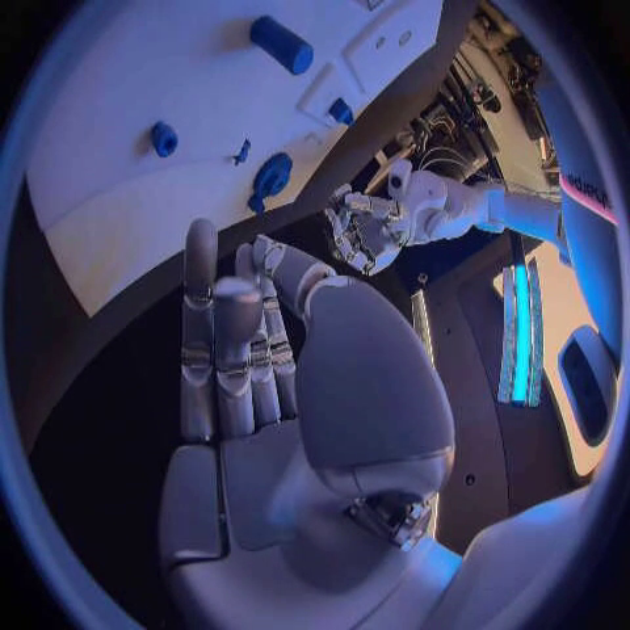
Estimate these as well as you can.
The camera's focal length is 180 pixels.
Tell me how far into the scene pixel (242, 156) sits, measured from the camera. Give it in mm. Roughly is fine. Number only. -> 132
Tell me how far into the scene pixel (217, 151) sits, measured from the camera. Give it in mm. Roughly is fine. Number only. -> 115
Tell me how far into the scene pixel (180, 215) sits, measured from the camera. Give it in mm. Roughly is fine. Number only. -> 137
Tell me how far into the scene pixel (210, 185) sits, measured from the camera. Give it in mm. Roughly is fine. Number only. -> 143
Tell me how far into the scene pixel (305, 164) sits, measured from the camera. Give it in mm. Roughly is fine. Number only. -> 266
Tell me how far into the scene pixel (235, 188) sits, measured from the camera. Give it in mm. Roughly is fine. Number only. -> 180
Depth to pixel (322, 121), please. Give it in mm. Roughly is fine. Number only. -> 178
